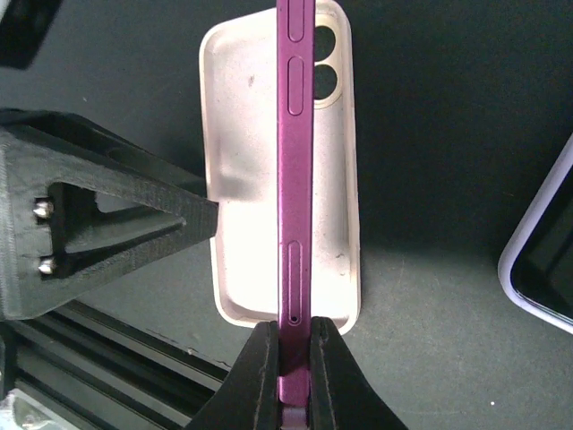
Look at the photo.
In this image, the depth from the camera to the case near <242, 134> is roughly 177 mm.
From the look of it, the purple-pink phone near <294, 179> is 76 mm from the camera.
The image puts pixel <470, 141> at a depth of 141 mm.
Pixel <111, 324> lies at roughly 241 mm from the camera.
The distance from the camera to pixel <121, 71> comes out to 211 mm.
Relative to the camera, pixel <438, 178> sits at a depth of 147 mm.
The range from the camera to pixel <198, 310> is 205 mm.
